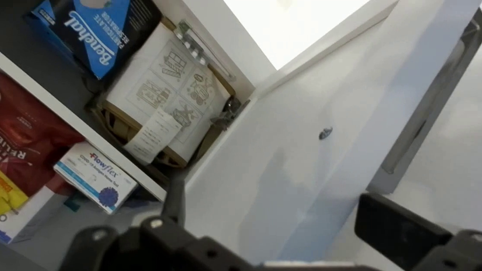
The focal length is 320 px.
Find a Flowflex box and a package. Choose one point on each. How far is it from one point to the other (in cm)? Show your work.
Flowflex box: at (96, 176), depth ≈ 50.4 cm
Package: at (176, 87), depth ≈ 56.5 cm
Offset across the image ≈ 19.5 cm
Depth offset = 56.5 - 50.4 = 6.1 cm
Distance = sqrt(offset across the image^2 + depth offset^2) = sqrt(19.5^2 + 6.1^2) = 20.4 cm
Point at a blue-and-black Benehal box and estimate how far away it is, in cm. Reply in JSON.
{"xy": [99, 30], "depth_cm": 50.7}
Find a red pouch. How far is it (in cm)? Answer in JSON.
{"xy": [16, 135], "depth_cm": 45.8}
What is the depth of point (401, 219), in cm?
12.5
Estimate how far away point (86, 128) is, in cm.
46.0
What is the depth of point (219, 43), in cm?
52.4
